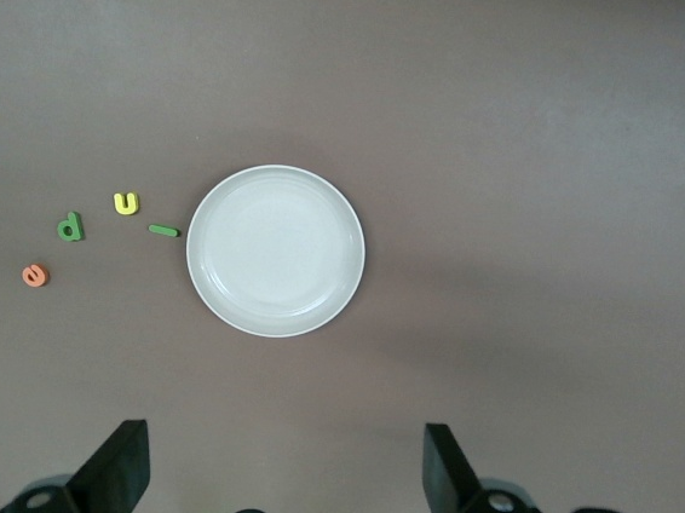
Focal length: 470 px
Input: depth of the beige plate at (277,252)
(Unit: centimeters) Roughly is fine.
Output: Depth: 55 centimeters.
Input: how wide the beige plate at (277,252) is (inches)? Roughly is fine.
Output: The beige plate at (277,252): about 8 inches.
